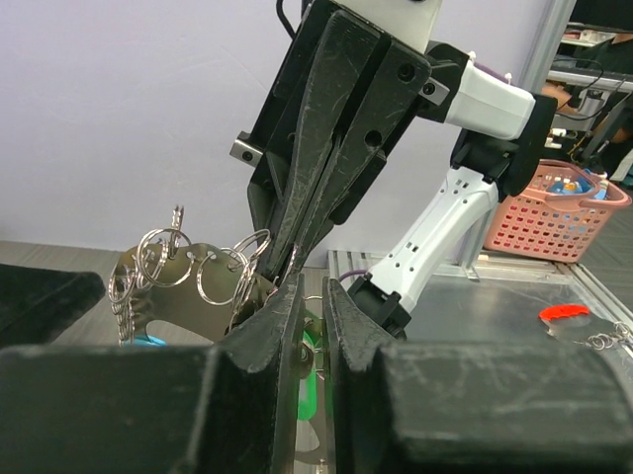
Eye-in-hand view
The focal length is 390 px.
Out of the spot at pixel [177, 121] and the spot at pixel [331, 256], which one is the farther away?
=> The spot at pixel [331, 256]
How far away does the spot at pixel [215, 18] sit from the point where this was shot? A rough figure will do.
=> About 0.60 metres
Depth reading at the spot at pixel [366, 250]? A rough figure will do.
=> About 0.85 metres
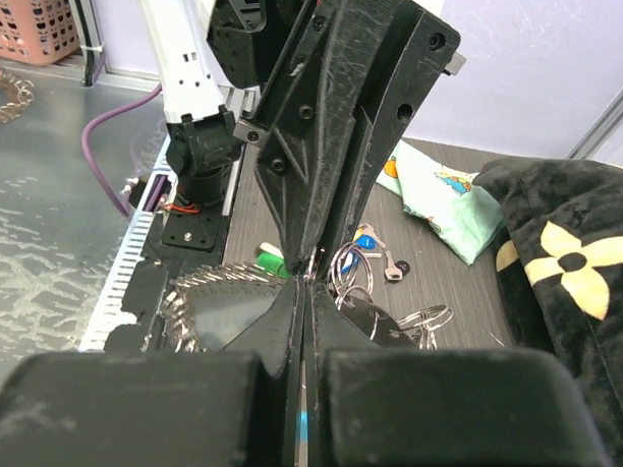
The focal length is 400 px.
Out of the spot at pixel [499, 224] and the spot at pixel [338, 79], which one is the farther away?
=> The spot at pixel [499, 224]
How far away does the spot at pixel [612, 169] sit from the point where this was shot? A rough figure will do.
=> About 0.50 metres
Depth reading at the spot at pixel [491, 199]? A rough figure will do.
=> About 0.65 metres
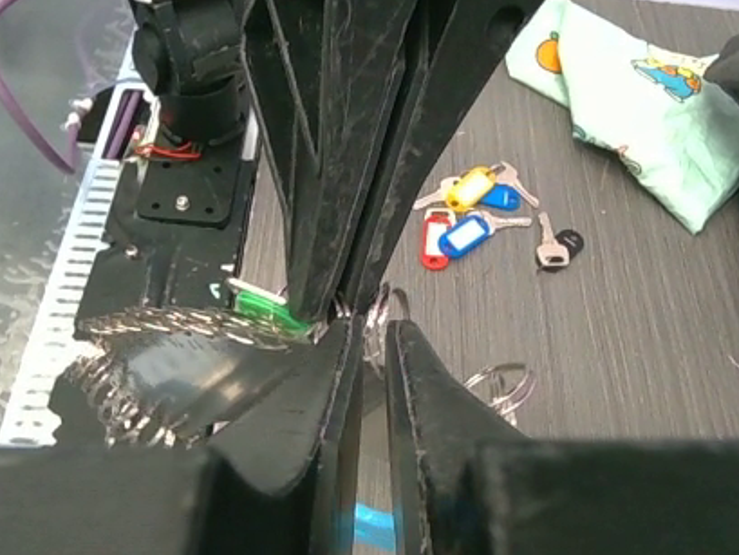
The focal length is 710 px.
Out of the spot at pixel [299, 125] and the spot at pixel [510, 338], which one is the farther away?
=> The spot at pixel [510, 338]
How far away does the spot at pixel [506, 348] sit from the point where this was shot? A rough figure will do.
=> About 0.51 metres
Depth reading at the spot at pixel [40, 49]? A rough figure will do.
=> About 0.62 metres
